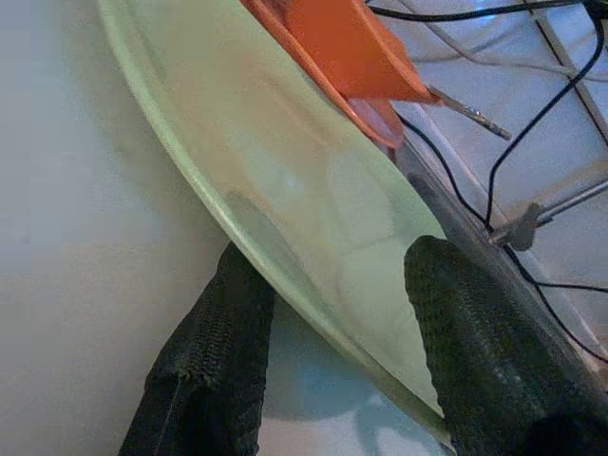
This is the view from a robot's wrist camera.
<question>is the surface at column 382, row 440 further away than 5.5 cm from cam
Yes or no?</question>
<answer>yes</answer>
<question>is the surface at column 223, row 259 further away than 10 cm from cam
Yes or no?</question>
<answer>no</answer>
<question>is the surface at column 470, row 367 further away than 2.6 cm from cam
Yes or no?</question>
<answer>yes</answer>
